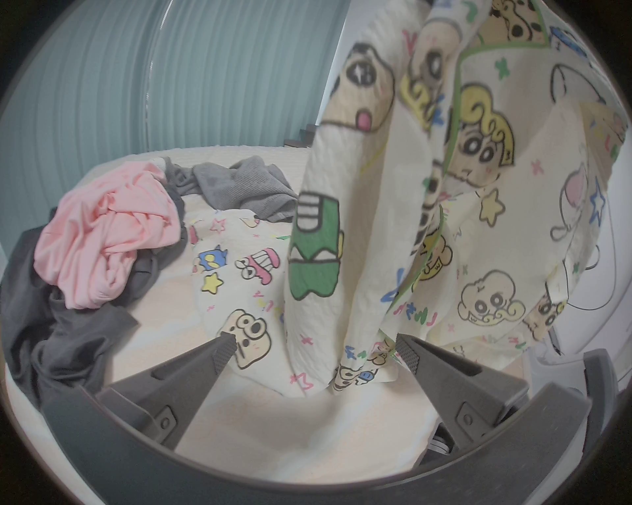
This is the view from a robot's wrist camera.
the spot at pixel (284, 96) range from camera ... 124.9 centimeters
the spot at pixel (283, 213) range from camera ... 30.8 centimeters
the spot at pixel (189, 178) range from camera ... 33.5 centimeters
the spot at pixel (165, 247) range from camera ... 17.6 centimeters
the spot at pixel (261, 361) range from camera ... 12.6 centimeters
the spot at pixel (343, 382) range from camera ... 10.0 centimeters
